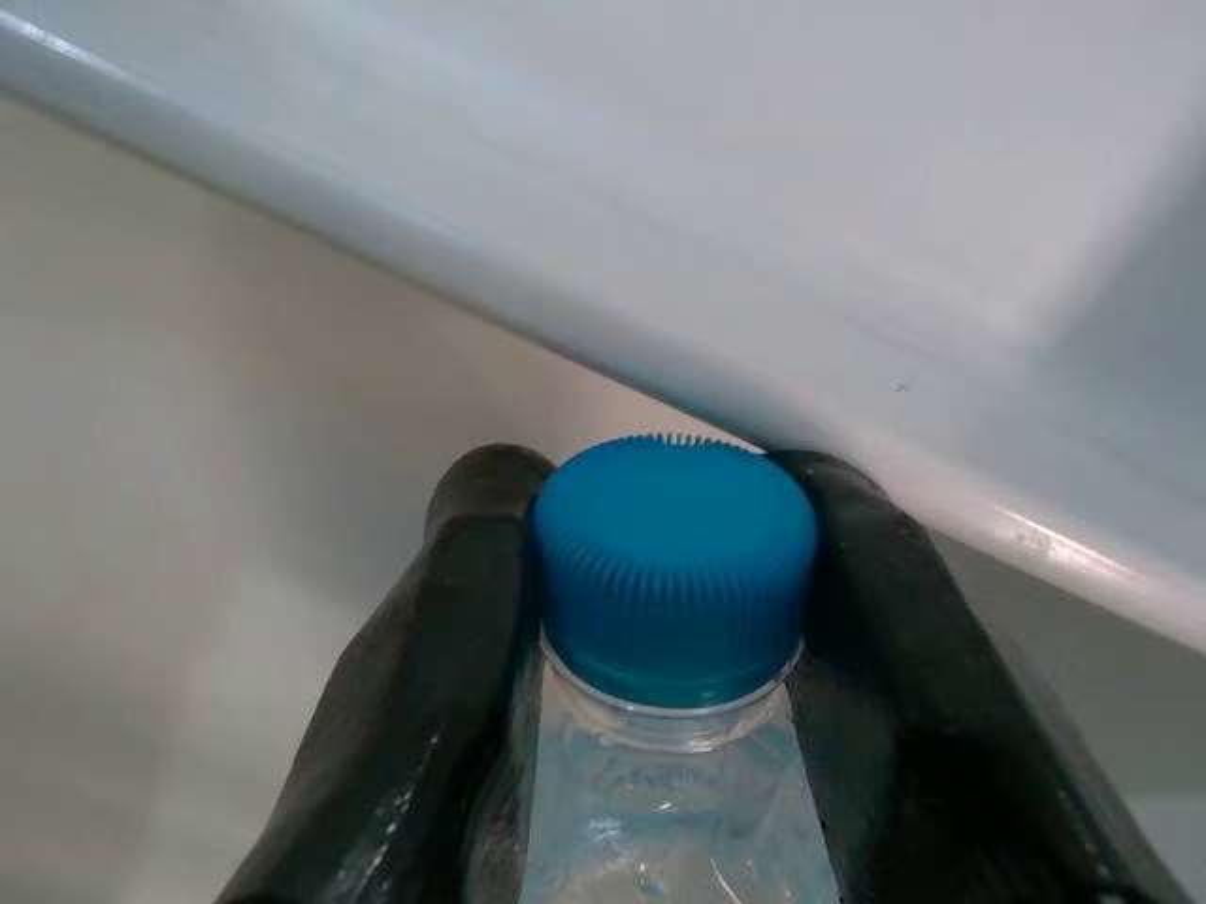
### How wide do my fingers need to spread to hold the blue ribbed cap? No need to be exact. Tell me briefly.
Somewhere near 1 inch.

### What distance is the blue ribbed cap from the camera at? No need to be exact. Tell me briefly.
Roughly 3 inches from the viewpoint.

